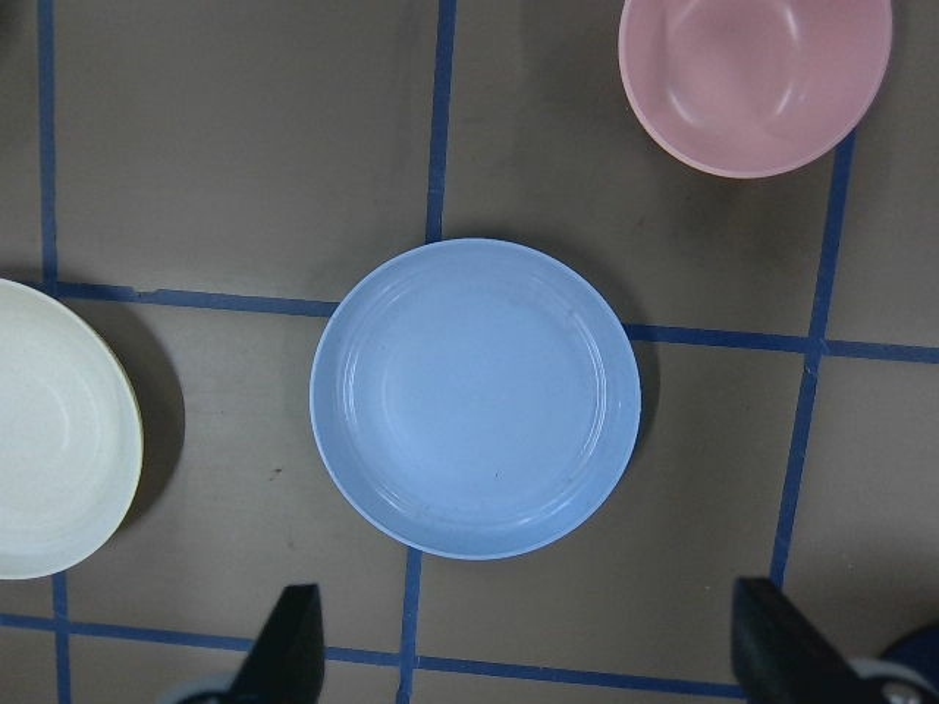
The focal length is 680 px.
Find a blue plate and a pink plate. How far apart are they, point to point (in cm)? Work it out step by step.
Blue plate: pixel (474, 385), depth ≈ 43.5 cm
Pink plate: pixel (744, 87), depth ≈ 39.1 cm
Gap in the image plane ≈ 23.2 cm
Depth gap = 43.5 - 39.1 = 4.4 cm
Total distance = sqrt(gap in the image plane^2 + depth gap^2) = sqrt(23.2^2 + 4.4^2) = 23.6 cm
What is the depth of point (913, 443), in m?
0.43
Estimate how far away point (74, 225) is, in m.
0.43
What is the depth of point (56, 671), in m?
0.49
